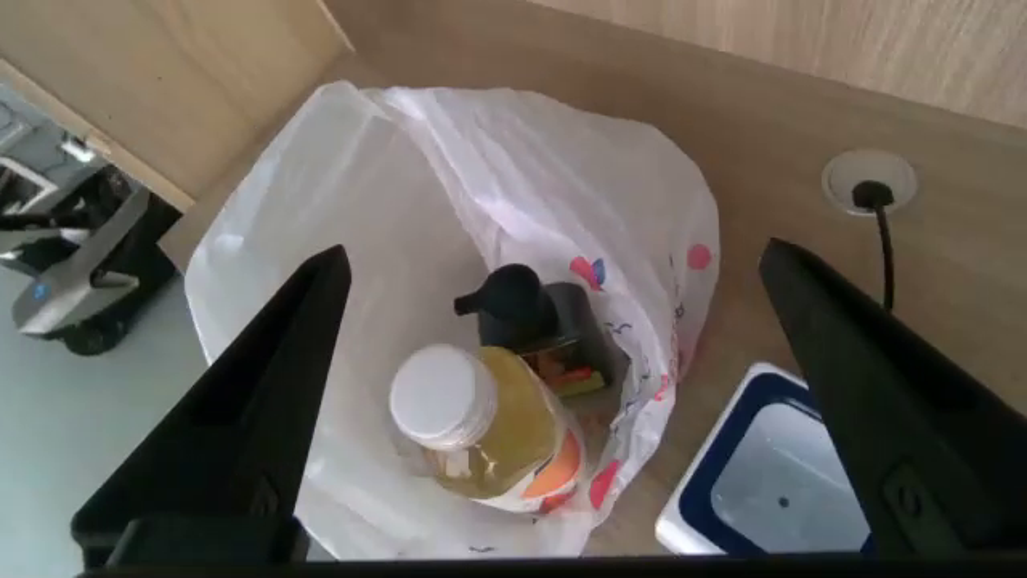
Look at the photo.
1. How wide does the hand have to open to take the cap at (443,394)?
4.2cm.
2. Using depth, how far is the bottle at (472,407) from the cap at (443,394)?
1.3cm.
